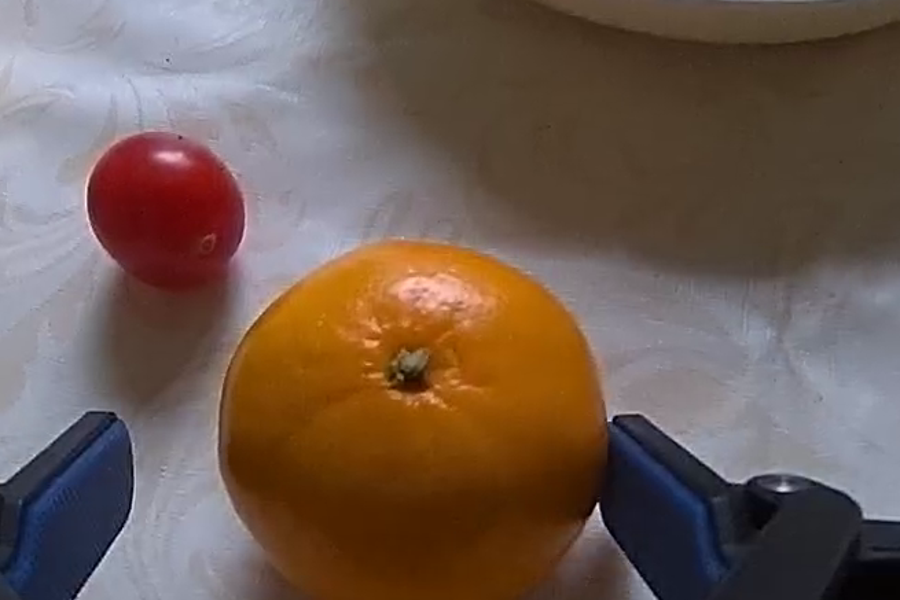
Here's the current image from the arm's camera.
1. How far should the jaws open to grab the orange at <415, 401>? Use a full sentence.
Side to side, the width of the orange at <415, 401> is about 48 mm.
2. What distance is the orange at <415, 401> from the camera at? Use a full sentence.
Along the camera's viewing axis, the orange at <415, 401> is 114 mm out.
